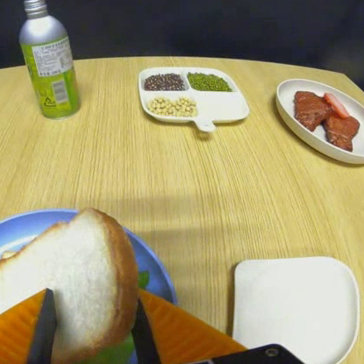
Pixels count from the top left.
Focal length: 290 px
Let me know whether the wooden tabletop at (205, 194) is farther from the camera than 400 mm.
No
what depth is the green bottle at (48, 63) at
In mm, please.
305 mm
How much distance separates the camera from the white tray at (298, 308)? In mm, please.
232 mm
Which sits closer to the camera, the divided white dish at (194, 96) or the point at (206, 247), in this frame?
The point at (206, 247)
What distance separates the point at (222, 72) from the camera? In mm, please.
486 mm
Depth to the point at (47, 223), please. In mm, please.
237 mm
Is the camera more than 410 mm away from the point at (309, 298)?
No
